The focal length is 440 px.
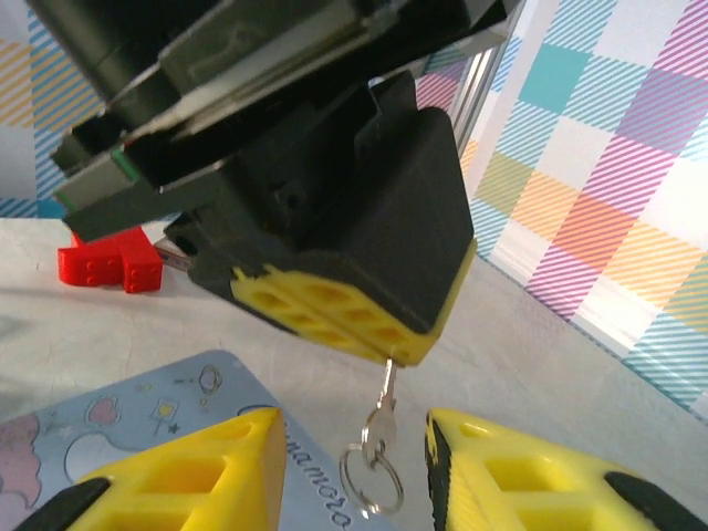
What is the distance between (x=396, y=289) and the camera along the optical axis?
8.4 centimetres

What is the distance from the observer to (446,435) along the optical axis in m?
0.076

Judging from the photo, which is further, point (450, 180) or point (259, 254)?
point (450, 180)

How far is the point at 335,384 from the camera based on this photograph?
1.255 feet

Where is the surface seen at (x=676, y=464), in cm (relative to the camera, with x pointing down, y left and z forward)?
(19.3, -32.1, 42.2)

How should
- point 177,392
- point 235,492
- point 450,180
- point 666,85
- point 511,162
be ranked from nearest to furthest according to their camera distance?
point 235,492, point 450,180, point 177,392, point 666,85, point 511,162

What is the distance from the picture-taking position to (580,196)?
63.9cm

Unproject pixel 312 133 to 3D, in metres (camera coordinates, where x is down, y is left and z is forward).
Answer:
(-0.025, 0.007, 0.083)

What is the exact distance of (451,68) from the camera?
73.6cm

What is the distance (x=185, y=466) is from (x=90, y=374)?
0.982 feet

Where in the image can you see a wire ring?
(372, 481)

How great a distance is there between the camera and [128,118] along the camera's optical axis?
76mm

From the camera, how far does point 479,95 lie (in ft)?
2.509

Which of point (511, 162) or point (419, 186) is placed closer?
point (419, 186)

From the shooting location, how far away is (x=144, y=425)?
0.694 feet

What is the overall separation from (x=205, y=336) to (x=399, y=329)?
1.071 feet

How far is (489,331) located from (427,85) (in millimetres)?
431

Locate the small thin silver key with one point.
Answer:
(386, 389)
